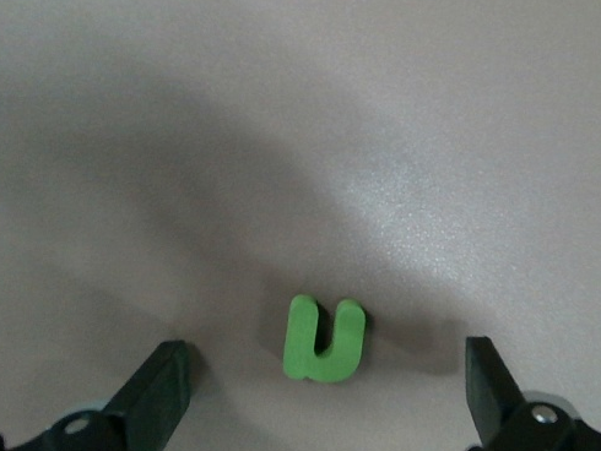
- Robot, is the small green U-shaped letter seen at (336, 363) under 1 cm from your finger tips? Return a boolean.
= False
